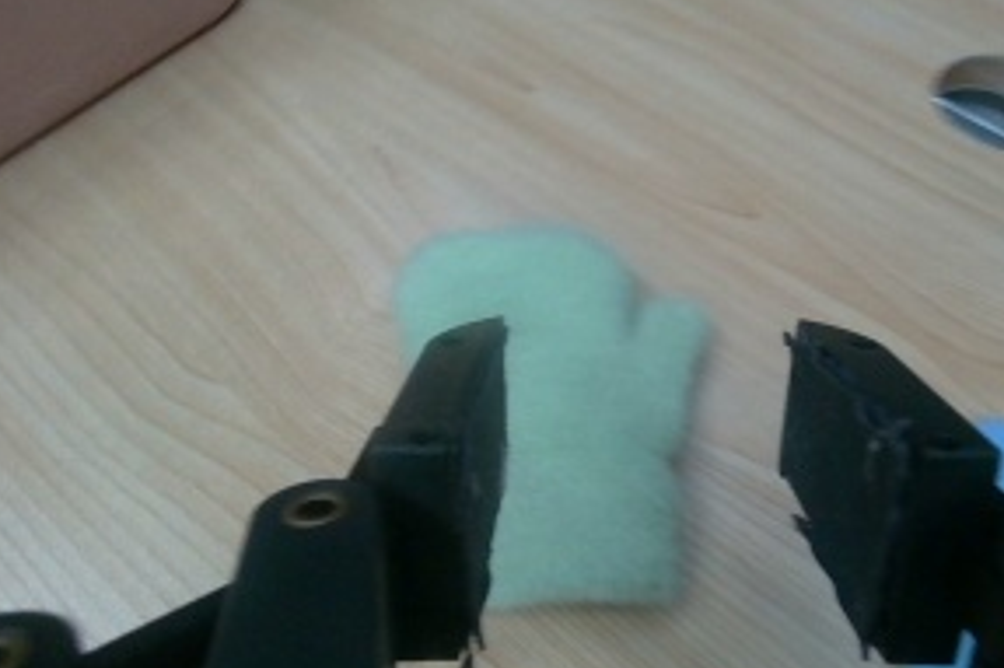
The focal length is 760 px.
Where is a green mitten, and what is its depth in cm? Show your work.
Pixel: (603, 344)
Edge pixels: (548, 228), (558, 598)
Size in the image = sqrt((558 - 548)**2 + (598 - 228)**2) = 370 px
Physical size ~ 10.4 cm
Depth = focal length * physical size / size in the image = 760 * 10.4 / 370 = 21.4 cm
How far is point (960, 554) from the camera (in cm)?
7.4
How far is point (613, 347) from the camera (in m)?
0.21
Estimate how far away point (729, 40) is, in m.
0.30
